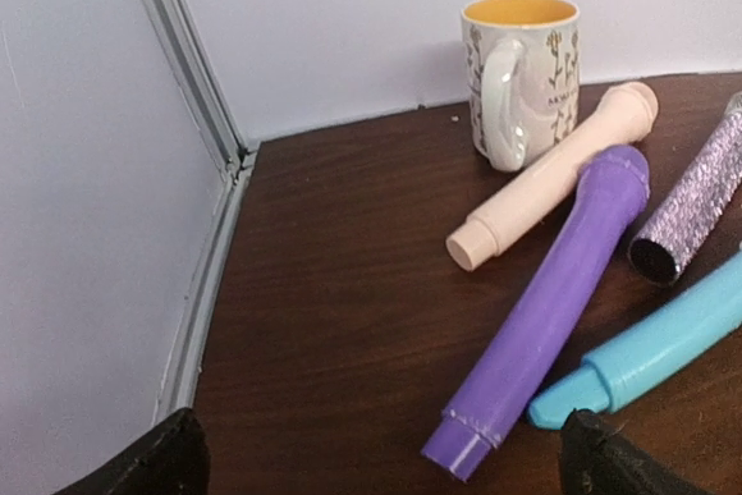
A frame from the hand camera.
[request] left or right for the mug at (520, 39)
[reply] Horizontally, the mug at (520, 39) is offset from the gripper to the right.
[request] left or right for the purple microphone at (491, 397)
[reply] Horizontally, the purple microphone at (491, 397) is offset from the gripper to the right.
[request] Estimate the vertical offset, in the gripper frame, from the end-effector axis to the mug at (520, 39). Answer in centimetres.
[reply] For the arm to point straight at the mug at (520, 39), its up/down shift in the tool frame is 8.8 centimetres up.
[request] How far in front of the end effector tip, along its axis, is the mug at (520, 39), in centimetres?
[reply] The remaining forward travel before the fingers are even with the mug at (520, 39) is 21.2 centimetres.
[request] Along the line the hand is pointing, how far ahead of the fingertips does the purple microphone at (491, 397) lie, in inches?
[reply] The forward offset of the purple microphone at (491, 397) from the gripper's fingertips along the gripper's axis is 2.5 inches.
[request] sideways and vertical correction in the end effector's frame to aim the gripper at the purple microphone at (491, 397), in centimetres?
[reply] The alignment correction needed for the purple microphone at (491, 397) in gripper coordinates is 4.7 centimetres right and 5.6 centimetres down.
